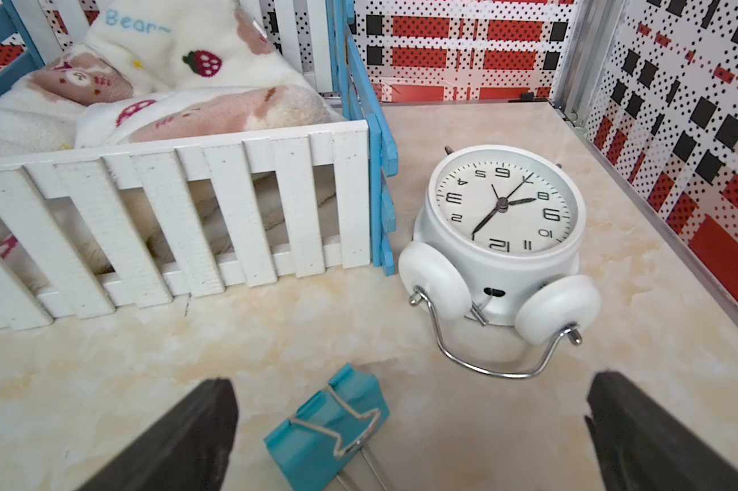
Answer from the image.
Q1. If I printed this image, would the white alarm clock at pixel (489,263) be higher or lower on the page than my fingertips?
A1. In the image, the white alarm clock at pixel (489,263) appears higher than the fingertips.

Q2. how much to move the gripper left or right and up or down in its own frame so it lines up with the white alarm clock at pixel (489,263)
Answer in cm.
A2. The gripper should go 4.5 cm to the right and 4.3 cm down.

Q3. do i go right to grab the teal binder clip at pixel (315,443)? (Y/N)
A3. N

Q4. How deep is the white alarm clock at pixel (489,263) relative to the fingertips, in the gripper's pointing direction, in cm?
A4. 11.2 cm more.

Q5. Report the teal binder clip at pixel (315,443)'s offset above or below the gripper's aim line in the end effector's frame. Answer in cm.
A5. In the end effector's frame, the vertical correction needed to align with the teal binder clip at pixel (315,443) is 7.6 cm down.

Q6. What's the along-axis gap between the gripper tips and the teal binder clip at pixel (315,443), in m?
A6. About 0.038 m along the axis.

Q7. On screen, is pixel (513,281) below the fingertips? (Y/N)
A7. N.

